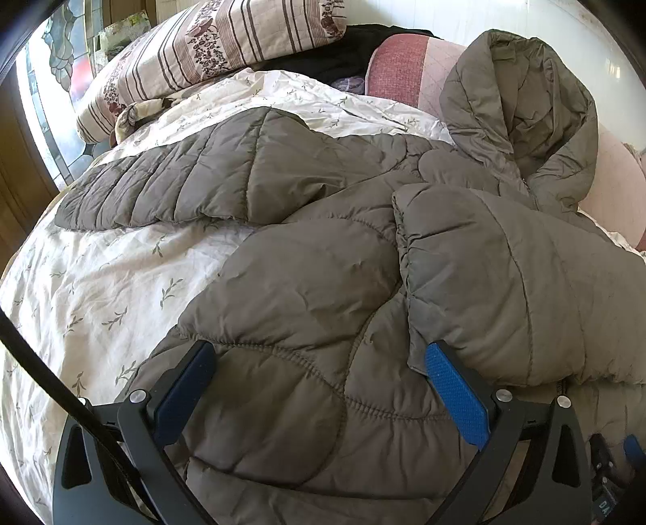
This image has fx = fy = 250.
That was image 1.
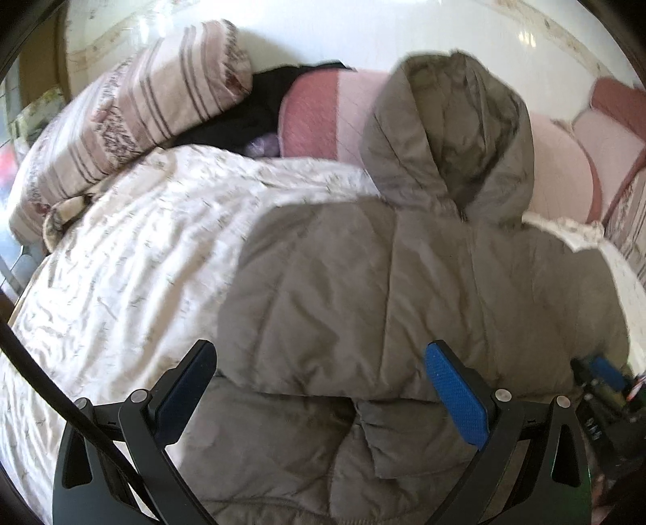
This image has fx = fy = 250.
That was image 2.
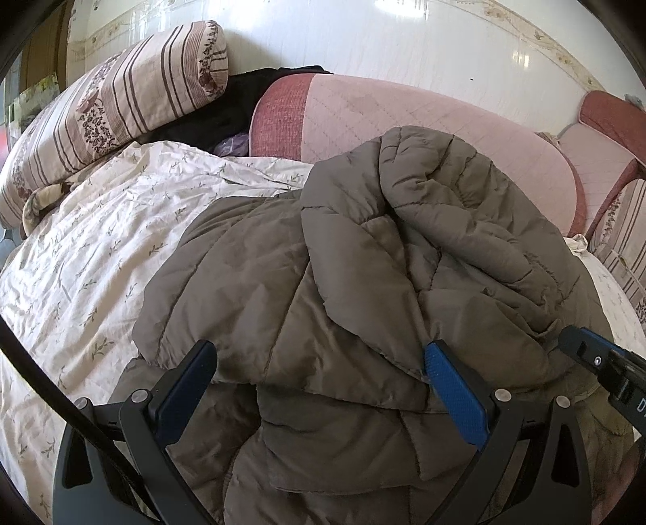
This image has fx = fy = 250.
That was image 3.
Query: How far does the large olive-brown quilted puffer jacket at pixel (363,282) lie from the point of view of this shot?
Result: 123 mm, roughly.
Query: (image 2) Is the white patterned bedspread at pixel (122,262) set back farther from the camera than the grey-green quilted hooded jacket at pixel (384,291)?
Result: yes
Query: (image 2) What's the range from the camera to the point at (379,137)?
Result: Estimated at 274 mm.
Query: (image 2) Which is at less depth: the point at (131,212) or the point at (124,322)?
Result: Pretty sure it's the point at (124,322).
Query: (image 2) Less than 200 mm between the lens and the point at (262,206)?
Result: no
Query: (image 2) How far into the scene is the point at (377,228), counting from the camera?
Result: About 199 mm.
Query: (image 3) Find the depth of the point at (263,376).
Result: Estimated at 107 mm.
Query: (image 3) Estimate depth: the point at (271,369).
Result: That's 108 mm.
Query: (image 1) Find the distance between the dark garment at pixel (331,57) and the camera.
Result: It's about 374 mm away.
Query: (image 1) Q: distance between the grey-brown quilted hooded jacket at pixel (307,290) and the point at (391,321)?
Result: About 46 mm, straight-line.
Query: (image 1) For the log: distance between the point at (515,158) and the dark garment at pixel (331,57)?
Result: Estimated: 403 mm.
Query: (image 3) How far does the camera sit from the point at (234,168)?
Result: It's 353 mm away.
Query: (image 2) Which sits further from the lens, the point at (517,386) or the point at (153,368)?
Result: The farther one is the point at (153,368).
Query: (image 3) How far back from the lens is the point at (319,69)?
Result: Somewhere near 455 mm.
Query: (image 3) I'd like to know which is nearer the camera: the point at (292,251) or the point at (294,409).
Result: The point at (294,409) is nearer.
